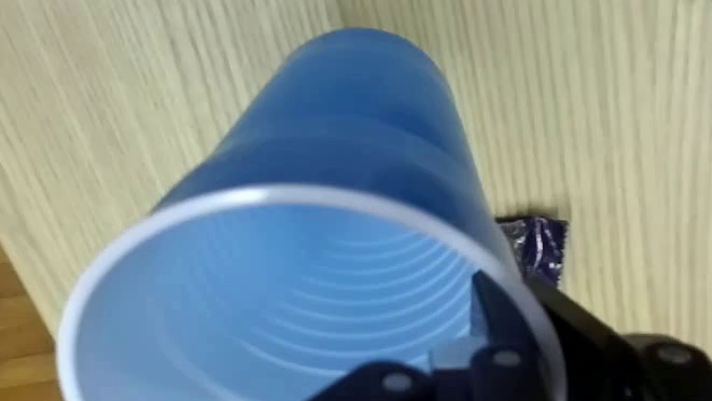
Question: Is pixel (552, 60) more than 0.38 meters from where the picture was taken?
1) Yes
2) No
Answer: 2)

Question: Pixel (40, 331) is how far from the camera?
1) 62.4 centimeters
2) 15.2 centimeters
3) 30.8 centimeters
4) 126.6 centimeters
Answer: 4)

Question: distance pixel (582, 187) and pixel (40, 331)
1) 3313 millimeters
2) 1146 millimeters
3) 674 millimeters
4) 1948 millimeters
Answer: 2)

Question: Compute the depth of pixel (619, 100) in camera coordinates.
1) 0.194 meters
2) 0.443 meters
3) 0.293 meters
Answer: 3)

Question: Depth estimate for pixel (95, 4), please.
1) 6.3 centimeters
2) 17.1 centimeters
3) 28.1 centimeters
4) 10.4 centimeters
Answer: 3)

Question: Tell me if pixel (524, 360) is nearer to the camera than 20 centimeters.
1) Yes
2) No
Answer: 1)

